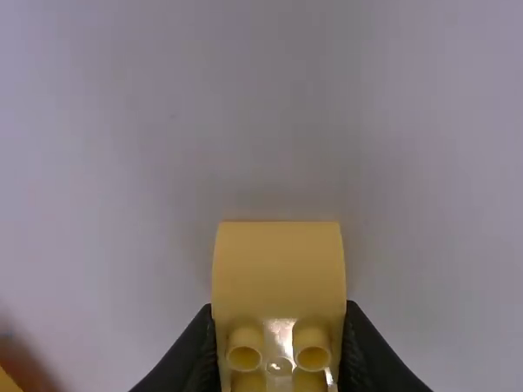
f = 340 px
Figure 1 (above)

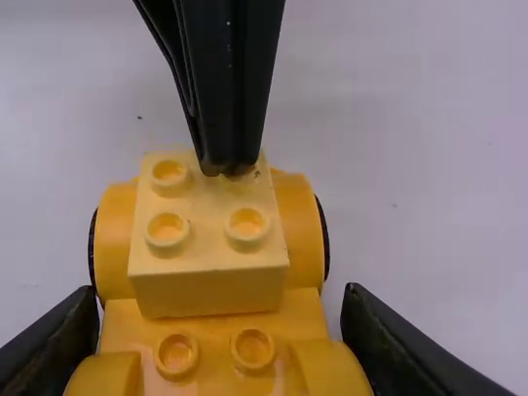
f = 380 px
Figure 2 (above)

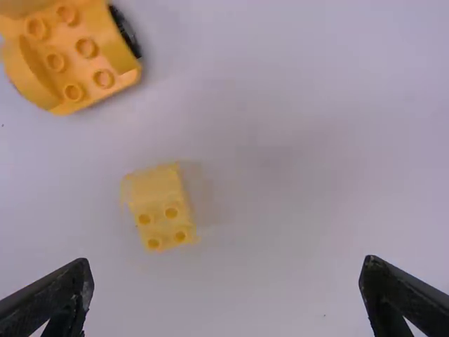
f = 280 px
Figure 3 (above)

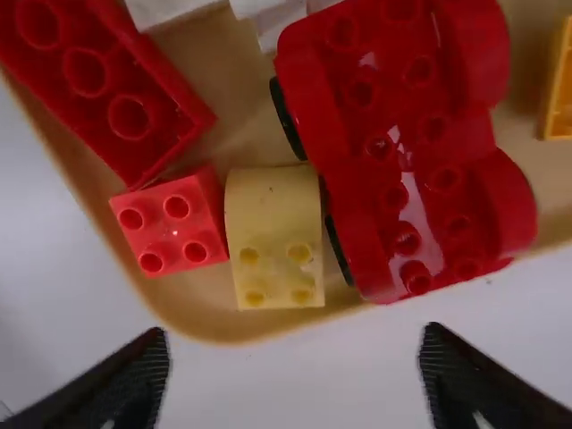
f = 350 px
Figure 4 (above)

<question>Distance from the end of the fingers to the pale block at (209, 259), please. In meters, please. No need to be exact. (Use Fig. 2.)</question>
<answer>0.03</answer>
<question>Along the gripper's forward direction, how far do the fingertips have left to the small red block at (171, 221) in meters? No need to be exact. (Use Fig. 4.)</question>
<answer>0.04</answer>
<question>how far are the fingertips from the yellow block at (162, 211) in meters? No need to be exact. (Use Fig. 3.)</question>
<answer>0.08</answer>
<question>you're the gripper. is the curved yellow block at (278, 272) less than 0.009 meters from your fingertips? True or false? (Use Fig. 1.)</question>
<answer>False</answer>
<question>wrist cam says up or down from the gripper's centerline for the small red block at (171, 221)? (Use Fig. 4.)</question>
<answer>up</answer>
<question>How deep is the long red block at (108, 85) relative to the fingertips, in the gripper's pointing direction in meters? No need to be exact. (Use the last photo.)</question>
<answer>0.04</answer>
